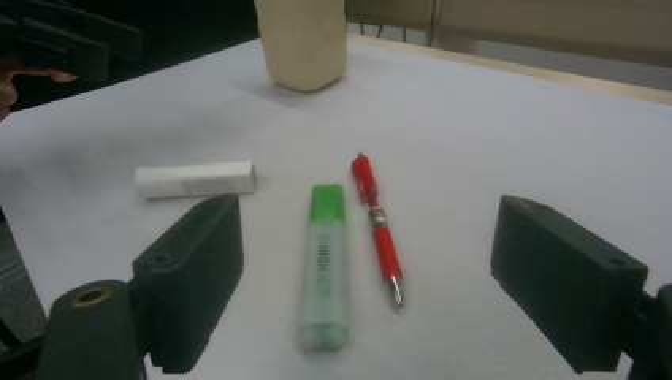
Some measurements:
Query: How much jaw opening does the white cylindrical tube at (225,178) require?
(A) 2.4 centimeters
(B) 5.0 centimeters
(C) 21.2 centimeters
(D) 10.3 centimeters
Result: A
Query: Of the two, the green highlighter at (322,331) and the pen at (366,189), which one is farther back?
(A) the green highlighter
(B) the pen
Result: B
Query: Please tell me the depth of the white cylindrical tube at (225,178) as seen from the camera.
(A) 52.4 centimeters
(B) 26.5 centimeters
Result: B
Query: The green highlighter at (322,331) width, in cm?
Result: 2.2 centimeters.
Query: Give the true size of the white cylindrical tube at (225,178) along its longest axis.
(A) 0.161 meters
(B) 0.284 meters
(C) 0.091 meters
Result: C
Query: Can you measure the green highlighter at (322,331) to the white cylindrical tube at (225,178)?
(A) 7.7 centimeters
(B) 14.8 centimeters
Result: B
